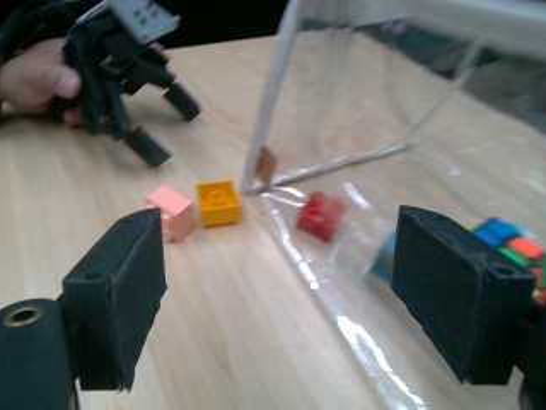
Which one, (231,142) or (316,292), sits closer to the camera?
(316,292)

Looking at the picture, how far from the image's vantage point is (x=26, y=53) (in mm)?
329

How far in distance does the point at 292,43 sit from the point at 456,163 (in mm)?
263

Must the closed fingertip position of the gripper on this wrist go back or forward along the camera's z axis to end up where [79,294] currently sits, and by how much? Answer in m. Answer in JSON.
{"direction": "back", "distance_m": 0.051}

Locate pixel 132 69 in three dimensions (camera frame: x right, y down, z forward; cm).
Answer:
(-13.8, -13.3, 35.5)

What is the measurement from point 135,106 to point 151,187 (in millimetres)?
145

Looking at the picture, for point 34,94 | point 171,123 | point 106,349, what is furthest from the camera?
point 171,123

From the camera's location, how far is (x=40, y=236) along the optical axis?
27.5cm

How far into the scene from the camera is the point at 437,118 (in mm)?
481

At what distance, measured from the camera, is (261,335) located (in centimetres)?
24.3

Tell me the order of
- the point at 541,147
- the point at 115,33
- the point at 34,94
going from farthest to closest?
the point at 541,147
the point at 34,94
the point at 115,33

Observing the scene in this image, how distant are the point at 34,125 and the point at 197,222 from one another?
0.223m

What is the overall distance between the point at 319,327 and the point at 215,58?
428 millimetres

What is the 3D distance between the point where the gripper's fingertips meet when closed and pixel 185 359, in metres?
0.153

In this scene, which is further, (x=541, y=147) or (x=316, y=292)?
(x=541, y=147)

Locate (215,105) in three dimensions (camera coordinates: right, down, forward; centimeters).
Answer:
(-6.9, -12.1, 44.5)

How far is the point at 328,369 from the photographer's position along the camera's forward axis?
23.2 centimetres

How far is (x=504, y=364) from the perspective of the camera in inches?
2.82

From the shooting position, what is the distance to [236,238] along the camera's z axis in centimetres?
29.9

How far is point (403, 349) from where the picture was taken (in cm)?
24.9

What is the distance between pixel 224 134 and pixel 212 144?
0.078 ft

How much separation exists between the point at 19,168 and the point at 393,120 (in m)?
0.407

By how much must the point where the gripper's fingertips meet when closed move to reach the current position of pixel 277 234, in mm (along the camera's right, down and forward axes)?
(2, 18, 195)

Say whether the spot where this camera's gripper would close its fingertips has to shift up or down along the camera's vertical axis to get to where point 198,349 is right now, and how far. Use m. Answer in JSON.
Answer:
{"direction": "down", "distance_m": 0.084}

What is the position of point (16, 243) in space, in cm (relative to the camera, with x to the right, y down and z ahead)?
(-19.4, 2.9, 26.8)

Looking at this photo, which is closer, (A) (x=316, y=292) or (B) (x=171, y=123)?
(A) (x=316, y=292)

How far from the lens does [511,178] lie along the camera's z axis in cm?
40.5
